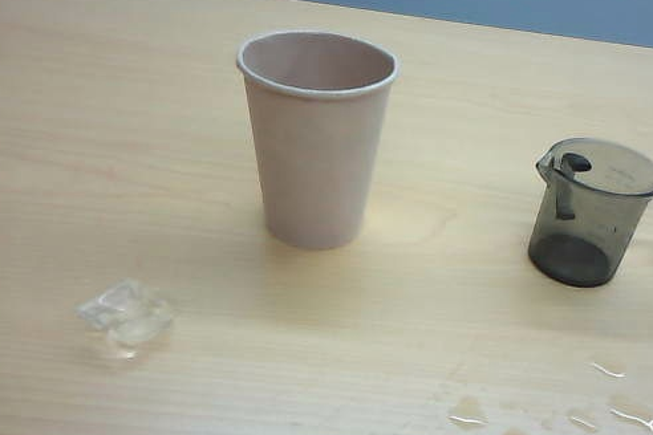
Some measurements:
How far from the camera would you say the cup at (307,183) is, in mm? around 290mm
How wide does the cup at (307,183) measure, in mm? around 60mm
